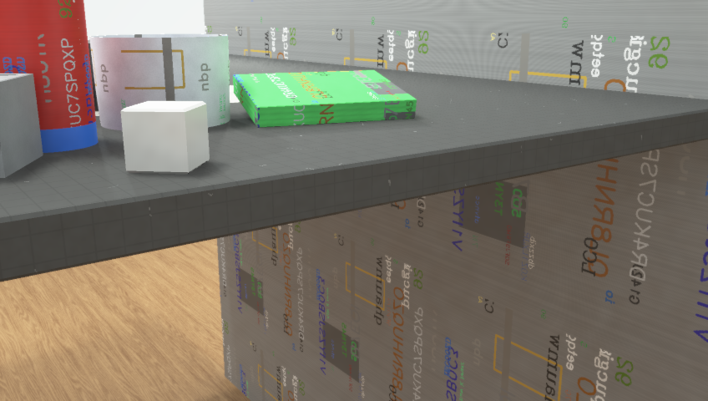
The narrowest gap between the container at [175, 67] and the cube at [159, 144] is 11.0 cm.
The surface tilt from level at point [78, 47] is 90 degrees.
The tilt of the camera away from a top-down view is 75 degrees.
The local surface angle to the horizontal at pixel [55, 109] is 90 degrees.
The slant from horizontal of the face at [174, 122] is 90 degrees.
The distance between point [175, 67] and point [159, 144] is 15.6 cm.
